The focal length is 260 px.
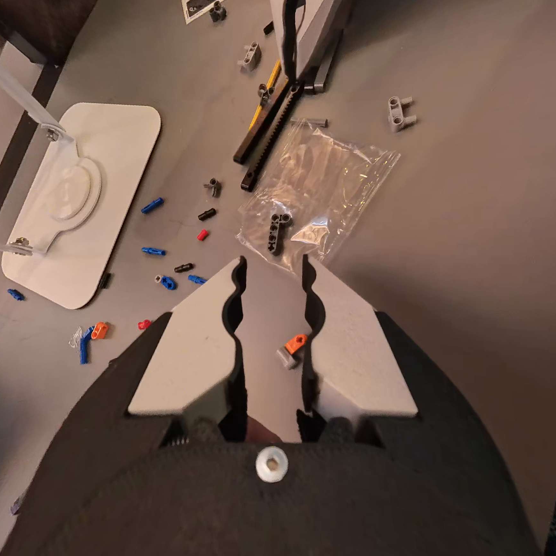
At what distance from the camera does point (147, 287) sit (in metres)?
0.233

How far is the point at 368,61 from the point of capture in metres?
0.213

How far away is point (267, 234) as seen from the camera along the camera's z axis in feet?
0.676

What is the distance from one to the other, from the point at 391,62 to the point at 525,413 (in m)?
0.252

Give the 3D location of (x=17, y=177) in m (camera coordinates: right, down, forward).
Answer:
(-0.341, -0.129, 0.335)

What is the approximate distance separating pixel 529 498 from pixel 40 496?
206 mm

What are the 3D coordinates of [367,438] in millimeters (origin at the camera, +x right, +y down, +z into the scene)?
(21, 39, 61)

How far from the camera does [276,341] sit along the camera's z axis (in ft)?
0.614

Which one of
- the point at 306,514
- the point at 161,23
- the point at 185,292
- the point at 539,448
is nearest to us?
the point at 306,514

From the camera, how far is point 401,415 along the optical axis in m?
0.061

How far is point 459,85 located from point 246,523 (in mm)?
262

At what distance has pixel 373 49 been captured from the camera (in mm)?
213

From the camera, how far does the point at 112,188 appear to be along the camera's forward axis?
10.61 inches

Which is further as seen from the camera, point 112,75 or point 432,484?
point 112,75

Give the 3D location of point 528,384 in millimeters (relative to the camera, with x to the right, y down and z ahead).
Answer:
(136, 59, 140)

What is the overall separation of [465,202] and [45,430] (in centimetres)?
39.7

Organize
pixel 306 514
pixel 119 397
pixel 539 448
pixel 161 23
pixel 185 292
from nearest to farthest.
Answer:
pixel 306 514, pixel 119 397, pixel 539 448, pixel 185 292, pixel 161 23

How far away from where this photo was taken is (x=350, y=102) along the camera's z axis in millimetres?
210

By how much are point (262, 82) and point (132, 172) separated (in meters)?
0.155

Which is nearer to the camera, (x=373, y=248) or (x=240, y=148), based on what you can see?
(x=373, y=248)

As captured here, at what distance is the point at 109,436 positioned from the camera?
5.5 centimetres

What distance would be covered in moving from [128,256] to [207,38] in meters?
0.242
